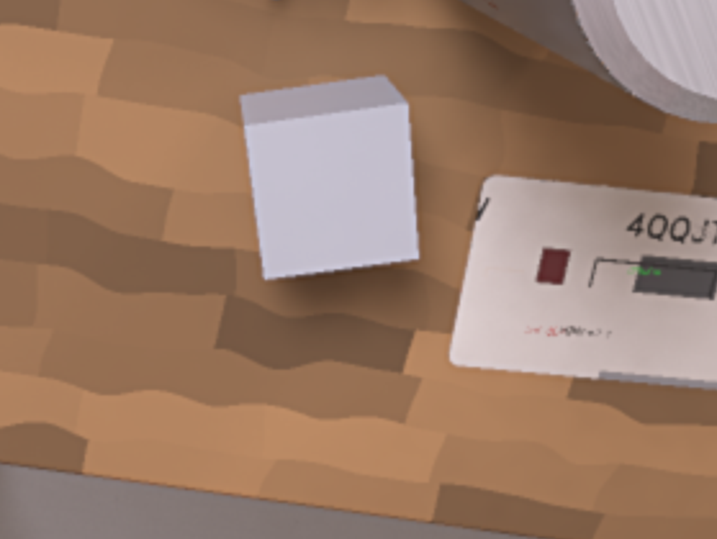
(1) Work out which of the card near column 620, row 283 and the block near column 330, row 175 is closer to the camera. Answer in a sentence.
Solution: Comparing the card near column 620, row 283 and the block near column 330, row 175, the smaller distance from the camera belongs to the block.
(2) From this vantage point, how far off is the point at column 104, row 499? Answer in a sentence.
Solution: Seen from the camera, the point at column 104, row 499 lies at a depth of 1132 mm.
(3) Range to the point at column 528, row 275? Answer in a sentence.
Solution: The point at column 528, row 275 lies at roughly 322 mm from the camera.
(4) Between the point at column 435, row 47 and the point at column 713, row 486, which is further from where the shot was taken? Answer in a sentence.
Solution: When the point at column 713, row 486 and the point at column 435, row 47 are compared by camera distance, the farther is the point at column 713, row 486.
(5) Need depth of the point at column 558, row 319 from the camera. Answer in a sentence.
Solution: Measured from the camera, the point at column 558, row 319 is 327 mm away.
